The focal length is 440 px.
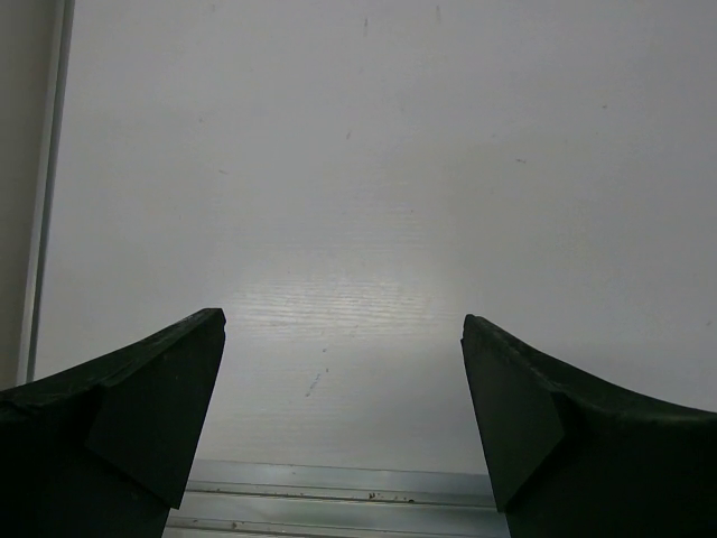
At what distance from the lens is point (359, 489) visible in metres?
0.335

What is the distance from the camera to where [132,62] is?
427 millimetres

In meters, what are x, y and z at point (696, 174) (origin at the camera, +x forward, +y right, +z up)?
(0.327, 0.254, 0.074)

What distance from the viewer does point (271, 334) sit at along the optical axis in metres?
0.363

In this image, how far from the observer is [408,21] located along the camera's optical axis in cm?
38.5

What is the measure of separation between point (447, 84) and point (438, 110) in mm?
24

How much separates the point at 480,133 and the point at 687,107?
156 millimetres

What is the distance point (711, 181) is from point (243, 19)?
420 millimetres

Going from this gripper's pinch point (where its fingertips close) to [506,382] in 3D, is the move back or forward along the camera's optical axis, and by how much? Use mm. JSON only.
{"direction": "back", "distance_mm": 46}

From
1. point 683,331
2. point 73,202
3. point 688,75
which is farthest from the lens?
point 73,202

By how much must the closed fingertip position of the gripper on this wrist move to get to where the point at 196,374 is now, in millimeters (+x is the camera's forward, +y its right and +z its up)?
(-23, -41, -13)

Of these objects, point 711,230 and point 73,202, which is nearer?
point 711,230

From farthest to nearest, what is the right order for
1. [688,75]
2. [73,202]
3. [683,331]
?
[73,202], [688,75], [683,331]

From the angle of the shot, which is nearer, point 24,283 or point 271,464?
point 271,464

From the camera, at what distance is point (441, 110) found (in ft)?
1.207

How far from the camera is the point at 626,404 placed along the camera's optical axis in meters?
0.072

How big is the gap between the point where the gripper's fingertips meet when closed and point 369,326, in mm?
203

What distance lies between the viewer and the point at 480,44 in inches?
14.62

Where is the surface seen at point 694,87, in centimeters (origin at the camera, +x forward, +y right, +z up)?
(33.7, 26.0, 14.3)

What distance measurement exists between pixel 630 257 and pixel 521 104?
147 mm

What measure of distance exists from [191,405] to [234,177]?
30.0cm

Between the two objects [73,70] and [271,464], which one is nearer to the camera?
[271,464]

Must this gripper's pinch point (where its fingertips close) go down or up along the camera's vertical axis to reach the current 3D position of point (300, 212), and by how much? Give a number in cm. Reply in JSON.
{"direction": "up", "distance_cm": 6.8}

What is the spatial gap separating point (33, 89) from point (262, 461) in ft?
1.489

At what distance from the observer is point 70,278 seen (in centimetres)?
40.1

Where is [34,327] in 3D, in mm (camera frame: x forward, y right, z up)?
(412, -307, -52)

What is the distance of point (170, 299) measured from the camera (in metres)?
0.382
